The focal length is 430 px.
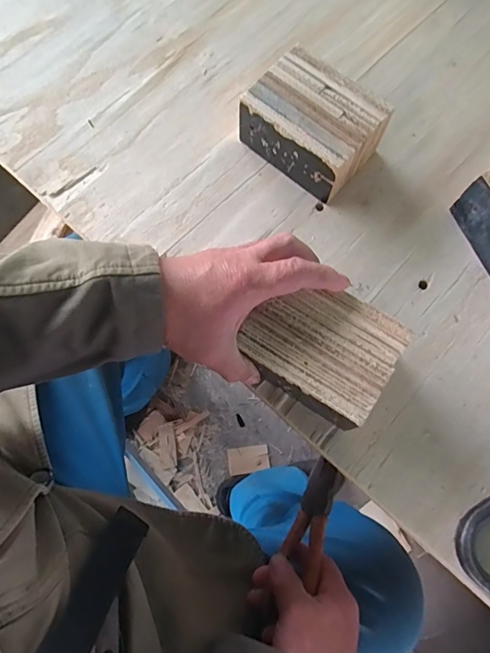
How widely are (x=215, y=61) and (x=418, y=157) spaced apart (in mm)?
262

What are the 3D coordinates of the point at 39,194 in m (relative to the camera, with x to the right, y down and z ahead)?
(-0.216, -0.139, 0.457)

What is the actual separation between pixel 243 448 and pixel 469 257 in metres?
0.70

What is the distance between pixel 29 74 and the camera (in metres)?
0.51

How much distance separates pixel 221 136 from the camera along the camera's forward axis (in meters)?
0.48

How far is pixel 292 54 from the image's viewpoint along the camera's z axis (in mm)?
433

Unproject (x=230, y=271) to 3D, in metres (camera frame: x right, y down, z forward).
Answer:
(-0.011, -0.041, 0.327)

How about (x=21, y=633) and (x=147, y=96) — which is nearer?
(x=21, y=633)

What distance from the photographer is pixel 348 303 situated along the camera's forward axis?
0.36m

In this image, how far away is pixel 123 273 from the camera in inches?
12.00

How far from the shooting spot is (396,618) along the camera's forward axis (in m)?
0.45

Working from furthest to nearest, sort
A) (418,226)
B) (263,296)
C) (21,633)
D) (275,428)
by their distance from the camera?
(275,428)
(418,226)
(263,296)
(21,633)

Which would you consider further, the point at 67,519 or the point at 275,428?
the point at 275,428

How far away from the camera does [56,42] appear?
0.52 metres

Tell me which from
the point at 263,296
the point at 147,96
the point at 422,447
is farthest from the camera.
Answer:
the point at 147,96

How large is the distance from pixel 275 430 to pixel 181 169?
0.70 meters

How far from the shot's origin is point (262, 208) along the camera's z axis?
448 mm

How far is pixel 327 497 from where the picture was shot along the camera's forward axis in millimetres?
443

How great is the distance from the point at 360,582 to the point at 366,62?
1.947 feet

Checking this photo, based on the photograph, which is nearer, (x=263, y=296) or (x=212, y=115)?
(x=263, y=296)

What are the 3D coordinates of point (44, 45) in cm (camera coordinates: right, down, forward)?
(-24.1, -33.8, 52.2)

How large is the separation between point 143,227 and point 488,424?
374mm

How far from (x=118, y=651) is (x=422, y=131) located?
56.3cm
